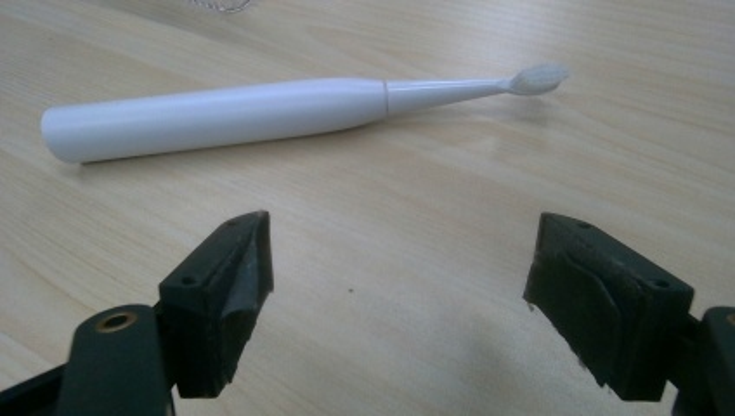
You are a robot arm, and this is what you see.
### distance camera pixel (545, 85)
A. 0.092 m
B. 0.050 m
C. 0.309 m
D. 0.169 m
D.

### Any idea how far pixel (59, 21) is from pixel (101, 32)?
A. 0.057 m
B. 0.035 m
B.

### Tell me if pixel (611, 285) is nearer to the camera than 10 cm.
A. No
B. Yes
B.

